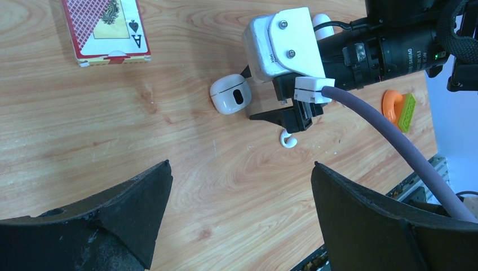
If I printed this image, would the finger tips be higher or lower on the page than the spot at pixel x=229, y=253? higher
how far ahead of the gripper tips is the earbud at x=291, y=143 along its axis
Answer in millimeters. 145 millimeters
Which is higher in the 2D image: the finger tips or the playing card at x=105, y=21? the playing card at x=105, y=21
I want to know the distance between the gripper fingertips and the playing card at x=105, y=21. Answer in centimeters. 19.7 centimeters
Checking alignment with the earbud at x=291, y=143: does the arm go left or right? right
